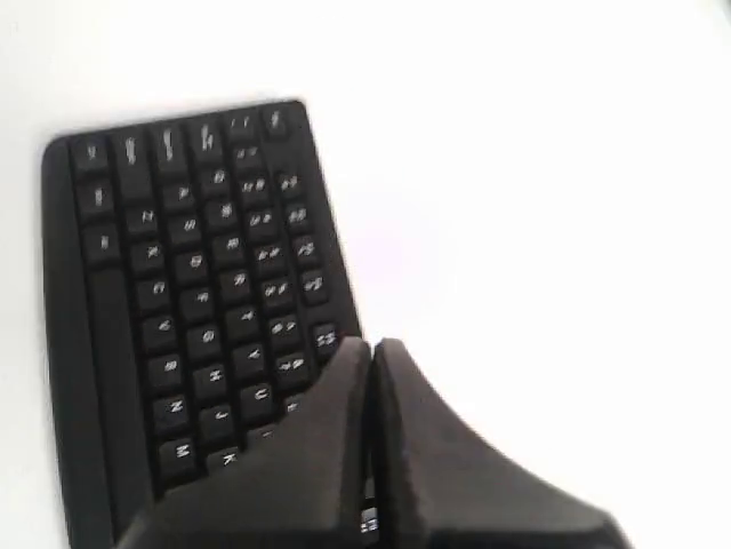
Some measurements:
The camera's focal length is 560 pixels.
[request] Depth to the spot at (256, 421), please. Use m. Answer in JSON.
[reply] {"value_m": 0.26}
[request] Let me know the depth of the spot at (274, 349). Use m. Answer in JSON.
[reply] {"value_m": 0.27}
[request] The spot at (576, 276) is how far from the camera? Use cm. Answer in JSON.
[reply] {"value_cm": 34}
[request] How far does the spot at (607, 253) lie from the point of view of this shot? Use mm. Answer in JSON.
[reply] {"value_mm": 353}
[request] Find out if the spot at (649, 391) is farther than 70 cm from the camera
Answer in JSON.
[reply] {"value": false}
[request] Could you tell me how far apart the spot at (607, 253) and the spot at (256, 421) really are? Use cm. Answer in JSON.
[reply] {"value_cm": 23}
